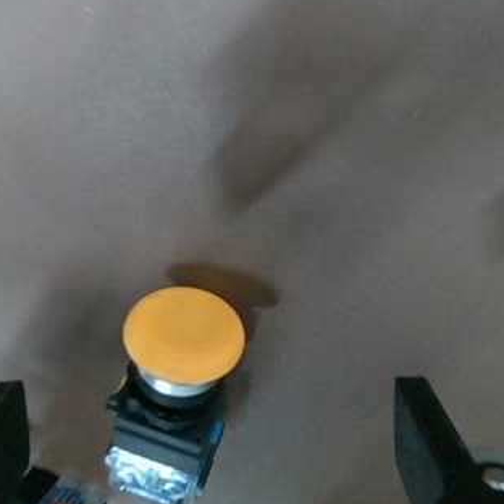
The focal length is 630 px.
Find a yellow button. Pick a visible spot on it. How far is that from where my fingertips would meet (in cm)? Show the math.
Where the fingertips would meet: at (211, 390), depth: about 16.4 cm
Yellow button: at (181, 333), depth: about 19.8 cm
Forward = object depth - fingertip depth = 19.8 - 16.4 = 3.4 cm
Right of the fingertips: about -1.2 cm
Down from the fingertips: about -0.6 cm
Total distance = sqrt(forward^2 + right^2 + down^2) = sqrt(3.4^2 + (-1.2)^2 + (-0.6)^2) = 3.7 cm
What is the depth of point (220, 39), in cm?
17.8
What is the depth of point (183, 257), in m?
0.213
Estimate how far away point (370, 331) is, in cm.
20.7
